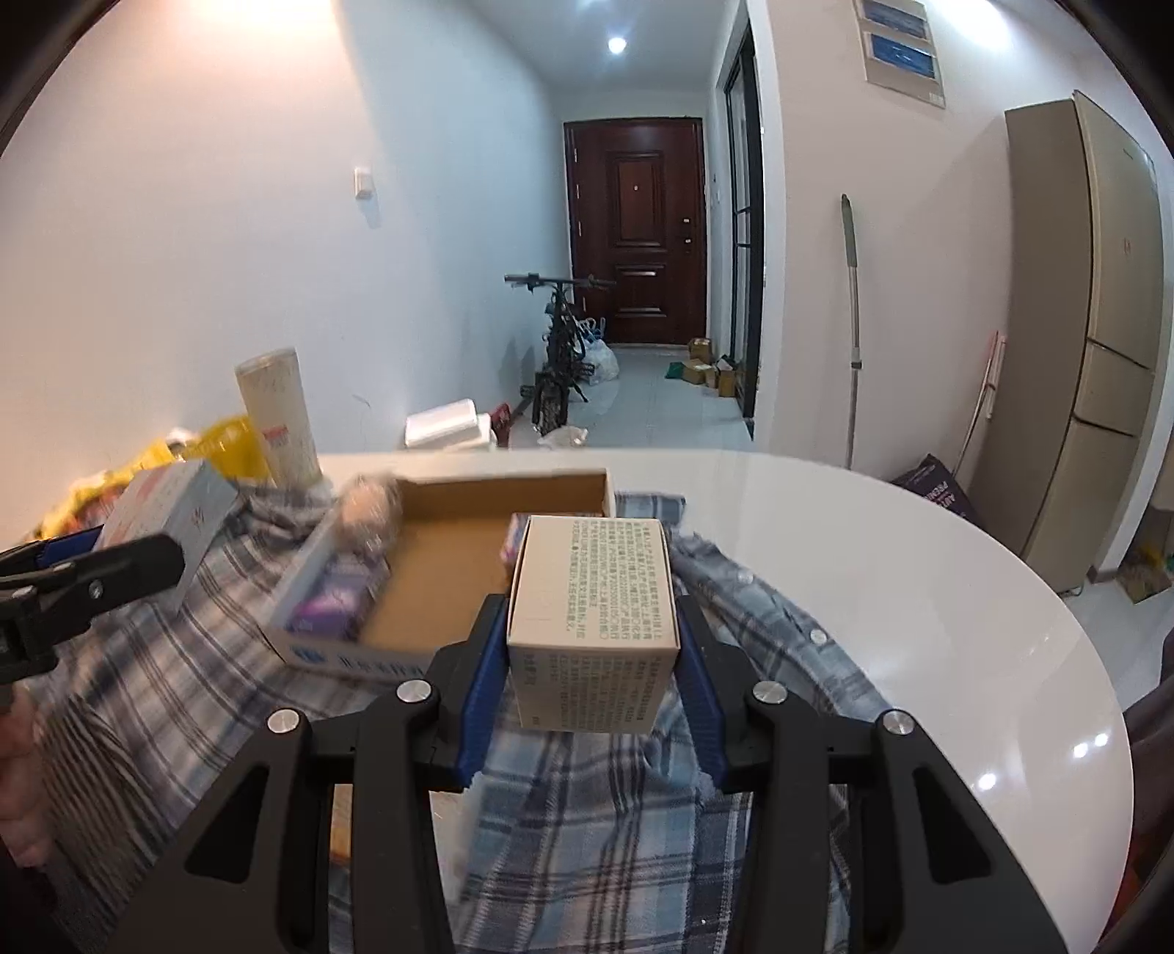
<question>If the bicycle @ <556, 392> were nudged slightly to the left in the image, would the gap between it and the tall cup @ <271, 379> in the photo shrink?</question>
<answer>yes</answer>
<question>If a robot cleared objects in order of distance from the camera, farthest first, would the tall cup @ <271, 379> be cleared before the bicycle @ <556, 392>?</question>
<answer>no</answer>
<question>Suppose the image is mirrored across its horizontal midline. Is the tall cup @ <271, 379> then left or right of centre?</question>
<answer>left</answer>
